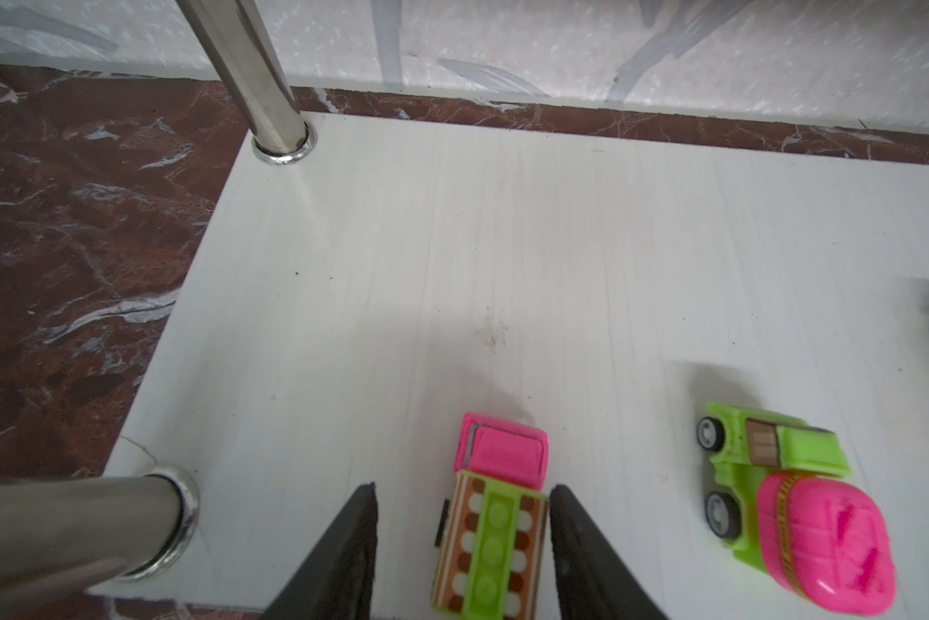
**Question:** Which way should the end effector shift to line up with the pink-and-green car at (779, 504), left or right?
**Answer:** right

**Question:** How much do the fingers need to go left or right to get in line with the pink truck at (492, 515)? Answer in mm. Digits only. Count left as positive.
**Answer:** -7

